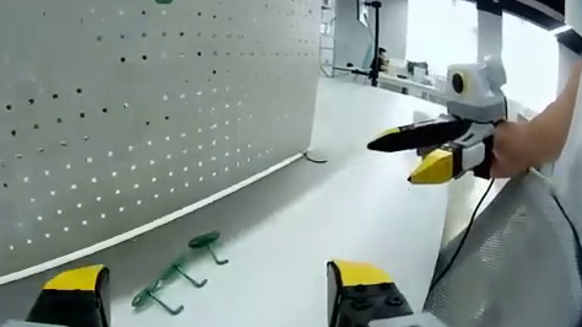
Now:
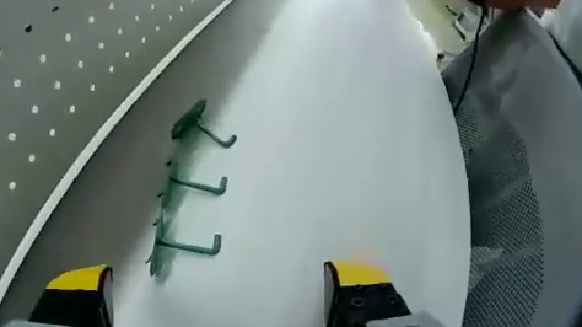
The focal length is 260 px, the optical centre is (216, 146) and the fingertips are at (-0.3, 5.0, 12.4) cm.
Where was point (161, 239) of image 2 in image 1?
[150, 292]
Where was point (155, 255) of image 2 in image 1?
[142, 297]
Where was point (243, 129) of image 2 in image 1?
[238, 259]
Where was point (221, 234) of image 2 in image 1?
[185, 307]
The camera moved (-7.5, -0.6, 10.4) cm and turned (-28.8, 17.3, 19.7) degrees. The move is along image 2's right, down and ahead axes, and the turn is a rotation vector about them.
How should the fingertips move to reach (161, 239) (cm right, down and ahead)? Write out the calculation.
Same point in image 1: (150, 292)
Lens distortion: too large to triangulate
Estimated depth ≈ 16.2 cm
Right of the camera ≈ -3.6 cm
Down from the camera ≈ 6.2 cm
From the fingertips = (right, down, depth) - fingertips = (-3.6, 6.2, 16.2) - (-0.3, 5.0, 12.4) = (-3.3, 1.2, 3.8) cm
Between the fingers? no
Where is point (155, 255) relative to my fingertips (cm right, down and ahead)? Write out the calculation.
Same point in image 1: (142, 297)
Lens distortion: too large to triangulate
Estimated depth ≈ 15.5 cm
Right of the camera ≈ -3.9 cm
Down from the camera ≈ 7.0 cm
From the fingertips = (right, down, depth) - fingertips = (-3.9, 7.0, 15.5) - (-0.3, 5.0, 12.4) = (-3.6, 2.0, 3.1) cm
Between the fingers? no
